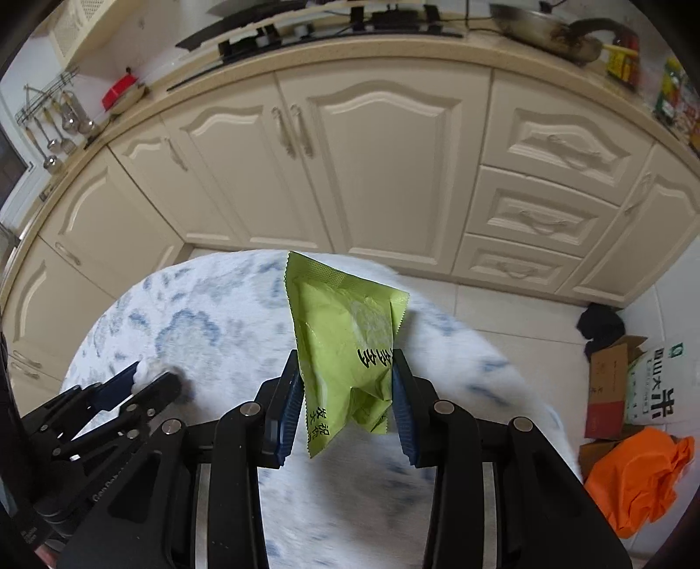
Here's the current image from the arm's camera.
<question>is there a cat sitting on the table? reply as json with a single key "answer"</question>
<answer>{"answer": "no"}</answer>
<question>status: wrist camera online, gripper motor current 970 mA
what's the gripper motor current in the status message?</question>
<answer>the gripper motor current is 970 mA.</answer>
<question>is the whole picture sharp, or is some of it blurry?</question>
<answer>some of it is blurry</answer>
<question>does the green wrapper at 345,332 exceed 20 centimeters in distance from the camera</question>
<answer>Nope.</answer>
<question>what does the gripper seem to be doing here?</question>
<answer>holding up a green packet</answer>
